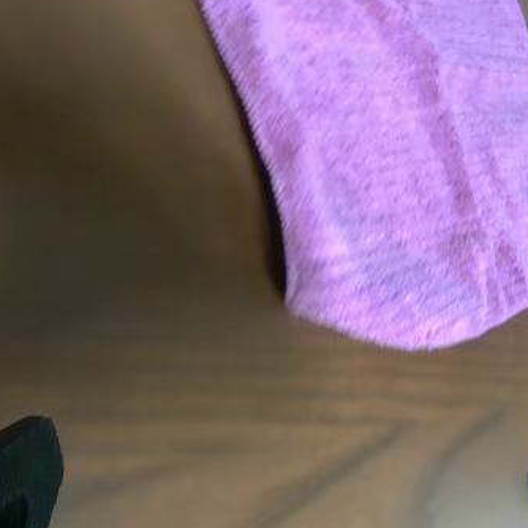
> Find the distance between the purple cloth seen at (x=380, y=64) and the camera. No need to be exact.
Around 27 centimetres
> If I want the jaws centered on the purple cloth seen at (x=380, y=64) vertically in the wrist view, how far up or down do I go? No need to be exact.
Up by 5 centimetres
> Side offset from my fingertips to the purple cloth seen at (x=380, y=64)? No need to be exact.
Right by 5 centimetres
